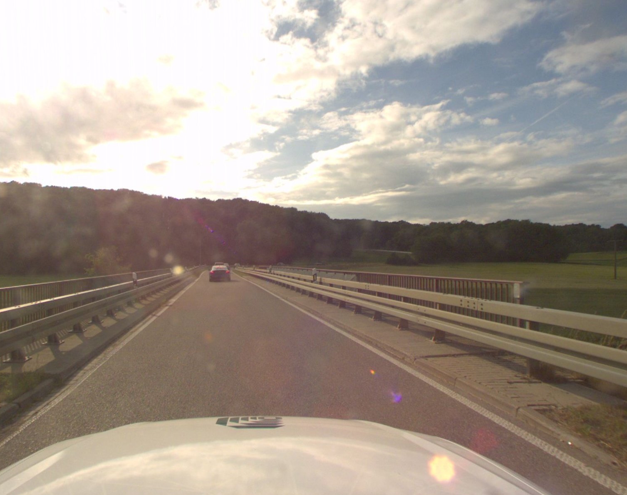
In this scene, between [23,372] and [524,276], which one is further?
[524,276]

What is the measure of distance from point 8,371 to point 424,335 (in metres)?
6.46

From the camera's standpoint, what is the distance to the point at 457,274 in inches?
333

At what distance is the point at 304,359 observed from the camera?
235 inches

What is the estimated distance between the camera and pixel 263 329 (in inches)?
331

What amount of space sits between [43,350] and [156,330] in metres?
2.85

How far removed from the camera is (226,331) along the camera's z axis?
825 centimetres

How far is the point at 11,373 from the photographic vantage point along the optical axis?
4706mm

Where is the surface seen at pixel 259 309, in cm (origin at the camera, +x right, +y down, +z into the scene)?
(-167, 187, 1199)

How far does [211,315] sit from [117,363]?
526 centimetres

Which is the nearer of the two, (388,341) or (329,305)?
(388,341)

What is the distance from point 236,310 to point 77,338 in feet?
18.0

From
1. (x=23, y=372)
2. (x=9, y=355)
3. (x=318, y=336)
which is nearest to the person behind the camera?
(x=23, y=372)

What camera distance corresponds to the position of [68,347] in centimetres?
605

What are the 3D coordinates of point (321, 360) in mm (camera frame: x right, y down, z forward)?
(89, 1647, 5970)

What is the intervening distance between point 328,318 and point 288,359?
406 cm

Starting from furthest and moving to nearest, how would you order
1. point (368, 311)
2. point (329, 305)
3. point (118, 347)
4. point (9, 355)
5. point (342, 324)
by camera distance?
point (329, 305) → point (368, 311) → point (342, 324) → point (118, 347) → point (9, 355)

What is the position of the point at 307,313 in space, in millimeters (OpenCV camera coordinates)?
(-223, 1816, 11195)

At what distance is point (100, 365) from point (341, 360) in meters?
3.59

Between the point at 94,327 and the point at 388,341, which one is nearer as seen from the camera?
the point at 388,341

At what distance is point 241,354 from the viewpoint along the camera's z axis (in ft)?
20.6

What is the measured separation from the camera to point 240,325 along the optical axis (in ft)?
29.9

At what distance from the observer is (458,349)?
636 centimetres
